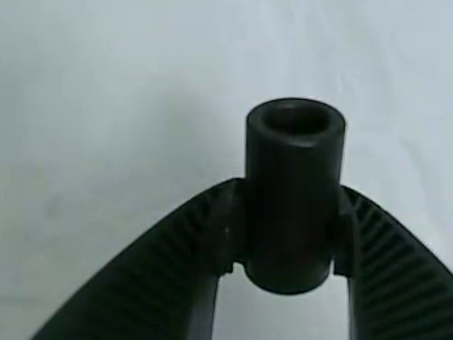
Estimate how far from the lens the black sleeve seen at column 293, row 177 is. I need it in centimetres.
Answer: The depth is 12.0 cm.
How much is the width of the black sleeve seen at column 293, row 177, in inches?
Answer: Probably around 0.8 in.
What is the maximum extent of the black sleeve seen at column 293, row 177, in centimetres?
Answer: It's 4.4 cm long.
